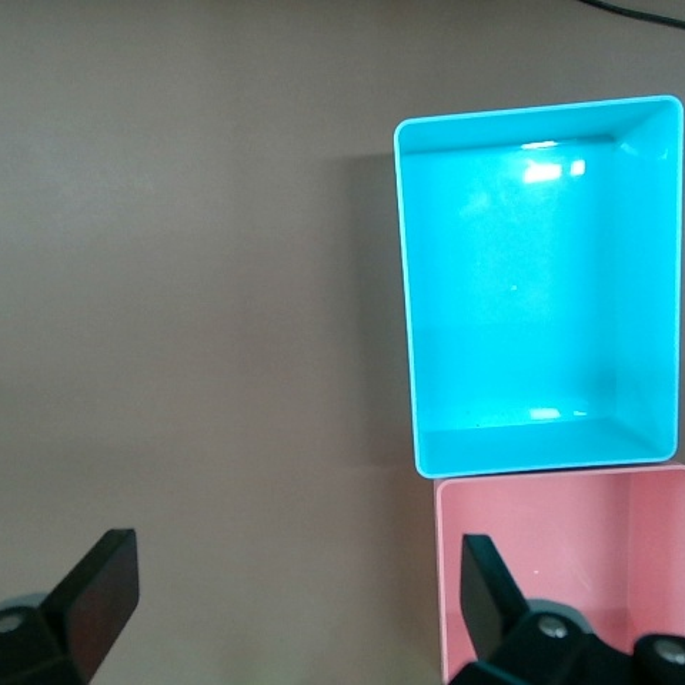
With an aperture of 36 cm, is the gripper too narrow for the blue bin near (541, 213)?
Answer: no
In the displayed image, does the pink bin near (595, 541) lie down or up relative to the blue bin near (541, 213)?
Answer: down
